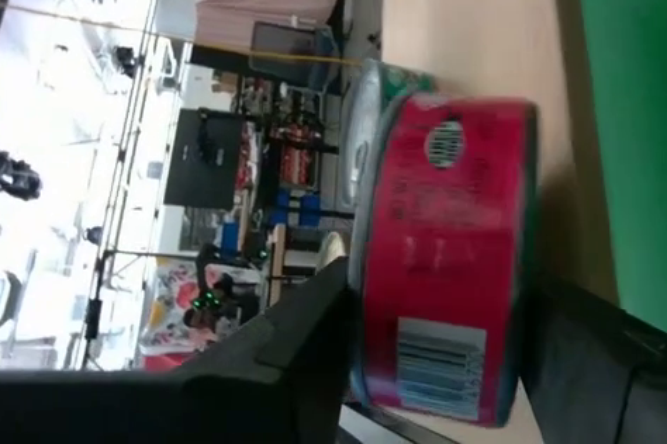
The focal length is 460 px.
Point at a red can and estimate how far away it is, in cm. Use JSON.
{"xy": [442, 262], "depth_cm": 8.3}
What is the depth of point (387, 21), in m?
0.356
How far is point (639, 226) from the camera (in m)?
0.287
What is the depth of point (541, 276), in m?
0.092
